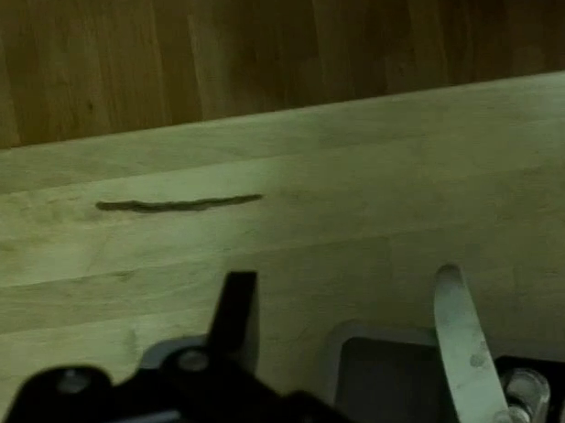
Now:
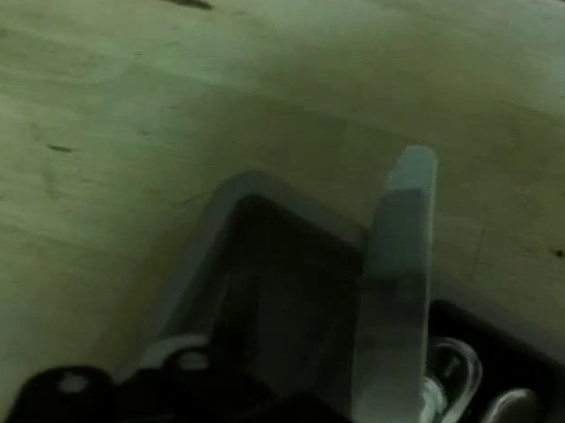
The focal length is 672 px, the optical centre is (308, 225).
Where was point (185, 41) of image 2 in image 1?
[253, 227]
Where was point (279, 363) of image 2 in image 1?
[408, 418]
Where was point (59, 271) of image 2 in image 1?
hidden
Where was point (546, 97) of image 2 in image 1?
[524, 157]
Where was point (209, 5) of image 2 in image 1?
[260, 195]
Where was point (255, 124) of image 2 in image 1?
[325, 264]
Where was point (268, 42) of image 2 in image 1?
[310, 203]
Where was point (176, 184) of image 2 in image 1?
[288, 326]
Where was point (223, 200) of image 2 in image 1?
[333, 348]
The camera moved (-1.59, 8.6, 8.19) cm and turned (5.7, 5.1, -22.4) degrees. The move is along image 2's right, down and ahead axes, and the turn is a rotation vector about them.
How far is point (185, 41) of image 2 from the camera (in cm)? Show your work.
Same point in image 1: (253, 227)
Lens distortion: small
Corrected for the turn = (253, 227) rotated by (-5.7, -5.1, 22.4) degrees = (184, 260)
Disparity in y = 260 − 41 = 219 px
Pixels from centre = 260 − 225 = 35 px
Depth = (focal length × move down − pixels from centre × move ahead) / disparity = (672 × 8.6 − 35 × 8.19) / 219 = (5779.2 − 286.65) / 219 = 5492.55 / 219 = 25.1 cm
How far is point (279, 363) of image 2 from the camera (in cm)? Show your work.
Same point in image 1: (408, 418)
Lens distortion: small
Corrected for the turn = (408, 418) rotated by (-5.7, -5.1, 22.4) degrees = (255, 503)
Disparity in y = 503 − 363 = 140 px
Pixels from centre = 503 − 225 = 278 px
Depth = (focal length × move down − pixels from centre × move ahead) / disparity = (672 × 8.6 − 278 × 8.19) / 140 = (5779.2 − 2276.82) / 140 = 3502.38 / 140 = 25.0 cm
